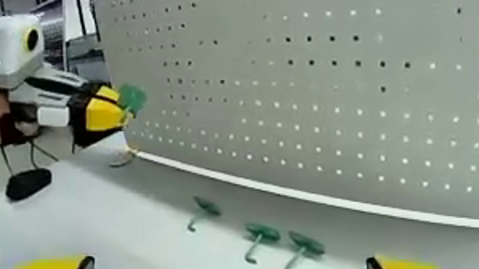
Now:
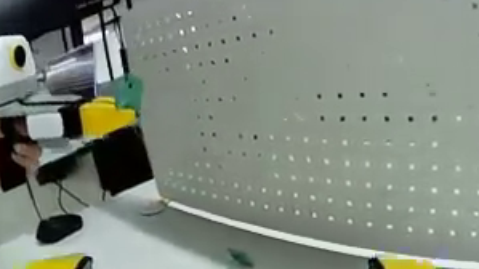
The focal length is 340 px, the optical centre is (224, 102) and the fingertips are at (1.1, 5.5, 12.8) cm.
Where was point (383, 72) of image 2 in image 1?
[356, 18]
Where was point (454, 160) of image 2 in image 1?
[427, 109]
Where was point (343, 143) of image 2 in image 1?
[312, 88]
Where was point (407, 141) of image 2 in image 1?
[378, 87]
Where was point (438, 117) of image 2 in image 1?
[411, 64]
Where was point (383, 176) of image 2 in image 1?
[353, 123]
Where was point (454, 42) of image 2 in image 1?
out of view
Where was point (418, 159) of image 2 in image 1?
[390, 106]
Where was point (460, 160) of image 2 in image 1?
[433, 110]
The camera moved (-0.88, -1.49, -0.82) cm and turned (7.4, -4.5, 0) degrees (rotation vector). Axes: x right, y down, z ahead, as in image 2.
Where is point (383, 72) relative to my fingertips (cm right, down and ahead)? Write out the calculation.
In image 1: (356, 18)
Lens distortion: too large to triangulate
Estimated depth: about 31.6 cm
Right of the camera: about 16.1 cm
Down from the camera: about -3.0 cm
Offset = (right, down, depth) - fingertips = (16.1, -3.0, 31.6) - (1.1, 5.5, 12.8) = (15.0, -8.5, 18.8) cm
Between the fingers? no
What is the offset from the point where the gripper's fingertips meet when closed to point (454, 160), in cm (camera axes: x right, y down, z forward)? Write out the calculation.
In image 1: (427, 109)
Lens distortion: too large to triangulate
Estimated depth: about 28.1 cm
Right of the camera: about 23.1 cm
Down from the camera: about 5.9 cm
Offset = (right, down, depth) - fingertips = (23.1, 5.9, 28.1) - (1.1, 5.5, 12.8) = (22.0, 0.4, 15.3) cm
Between the fingers? no
